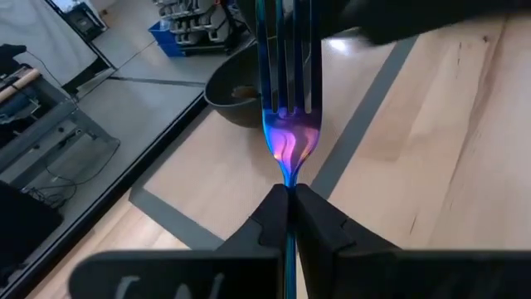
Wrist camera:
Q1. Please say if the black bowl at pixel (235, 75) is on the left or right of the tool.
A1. left

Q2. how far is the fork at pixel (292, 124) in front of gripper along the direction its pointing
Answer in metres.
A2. 0.008 m

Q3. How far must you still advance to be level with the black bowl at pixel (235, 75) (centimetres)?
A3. 31.8 cm

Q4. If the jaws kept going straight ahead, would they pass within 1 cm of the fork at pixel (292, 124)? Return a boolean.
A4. false

